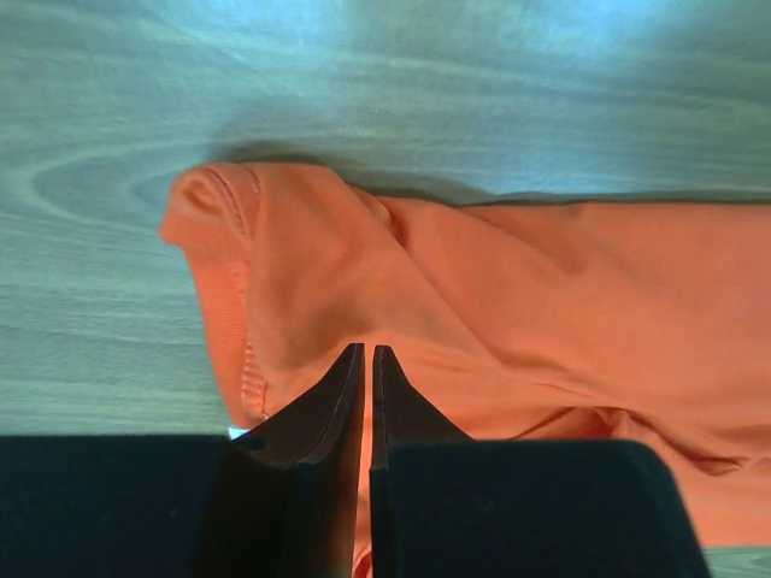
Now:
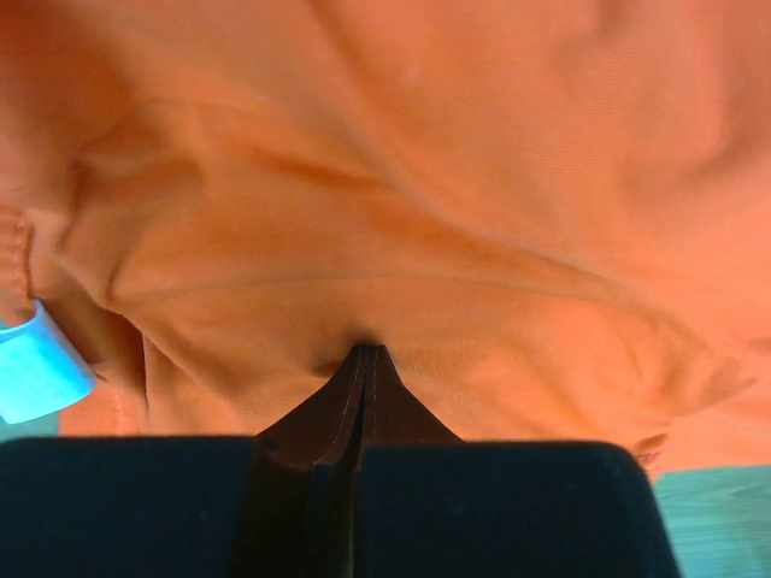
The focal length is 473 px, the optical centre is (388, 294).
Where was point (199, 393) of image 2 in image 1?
hidden
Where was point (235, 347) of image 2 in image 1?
hidden
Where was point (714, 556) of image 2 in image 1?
out of view
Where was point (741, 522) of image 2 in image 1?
out of view
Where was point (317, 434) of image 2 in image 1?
on the gripper
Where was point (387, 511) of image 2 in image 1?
on the gripper
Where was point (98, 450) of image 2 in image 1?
on the gripper
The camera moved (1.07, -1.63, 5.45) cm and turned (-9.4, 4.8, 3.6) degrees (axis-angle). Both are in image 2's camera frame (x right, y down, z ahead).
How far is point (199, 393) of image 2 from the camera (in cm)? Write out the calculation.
Same point in image 1: hidden, so can't triangulate
Estimated depth ≈ 15.8 cm
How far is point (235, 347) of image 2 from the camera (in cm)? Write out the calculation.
Same point in image 1: hidden, so can't triangulate
Estimated depth ≈ 14.7 cm
